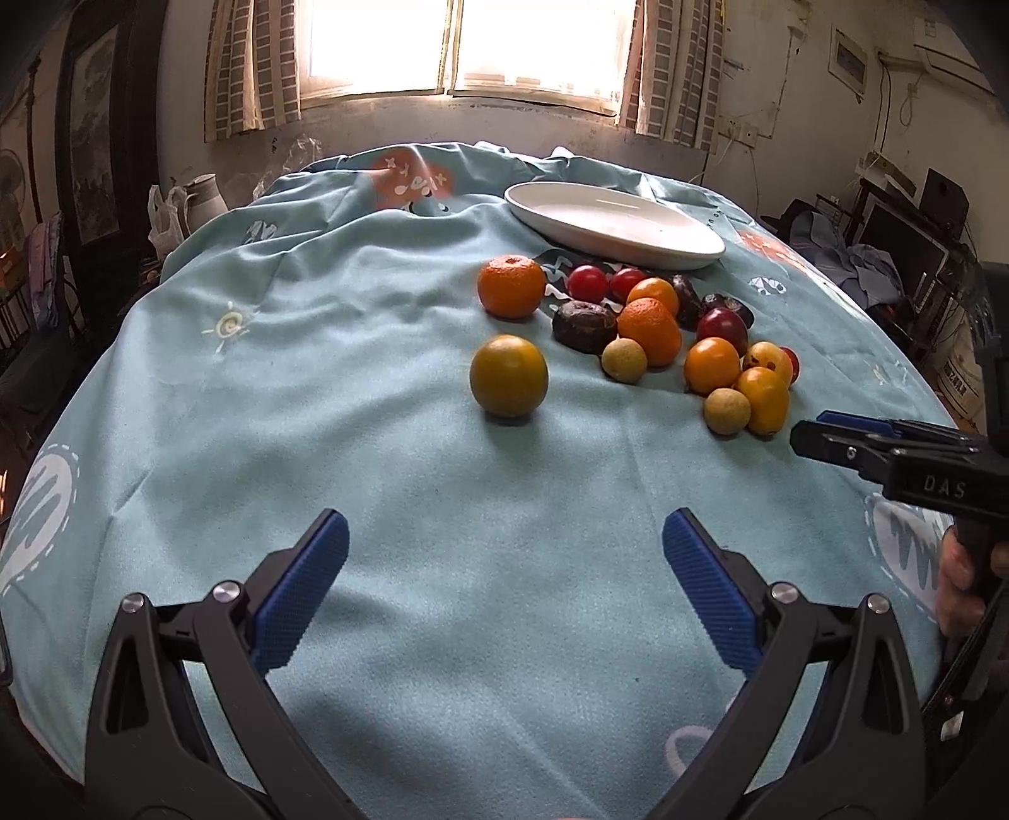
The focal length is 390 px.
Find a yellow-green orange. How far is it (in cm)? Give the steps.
Pixel: (507, 374)
Endpoints: (498, 418), (519, 337)
Size in pixels = sqrt((519 - 498)**2 + (418 - 337)**2) = 84 px
Physical size ~ 4.0 cm
Distance from the camera = focal length * physical size / size in pixels = 390 * 4.0 / 84 = 18.6 cm
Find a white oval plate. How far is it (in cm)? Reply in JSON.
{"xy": [615, 224], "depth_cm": 43.1}
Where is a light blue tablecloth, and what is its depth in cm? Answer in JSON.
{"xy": [378, 504], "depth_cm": 14.9}
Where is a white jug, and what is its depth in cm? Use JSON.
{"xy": [205, 195], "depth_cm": 64.5}
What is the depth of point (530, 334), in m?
0.245
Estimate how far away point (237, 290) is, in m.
0.246
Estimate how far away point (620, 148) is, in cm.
105.8
